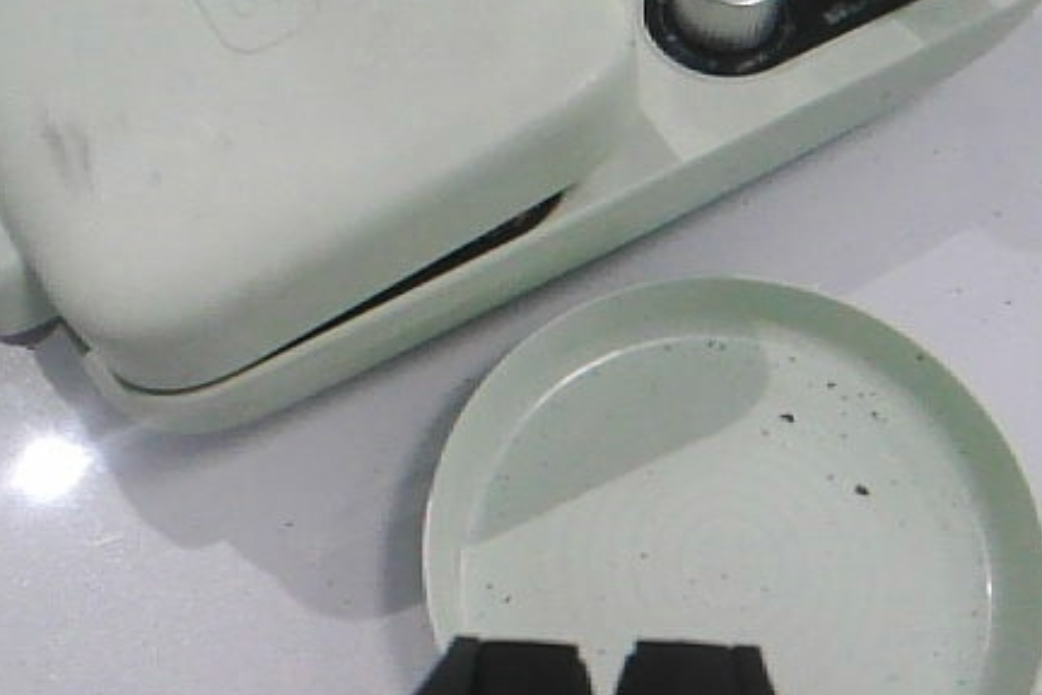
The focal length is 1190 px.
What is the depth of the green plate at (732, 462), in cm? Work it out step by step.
Real size ≈ 18.4 cm
Edges: (476, 392), (1037, 662)
Size in pixels = √((1037 - 476)² + (662 - 392)²) = 623 px
Distance from the camera = focal length × real size / size in pixels = 1190 × 18.4 / 623 = 35.1 cm
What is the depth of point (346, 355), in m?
0.337
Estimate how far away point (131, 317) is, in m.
0.285
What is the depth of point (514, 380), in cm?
37.0
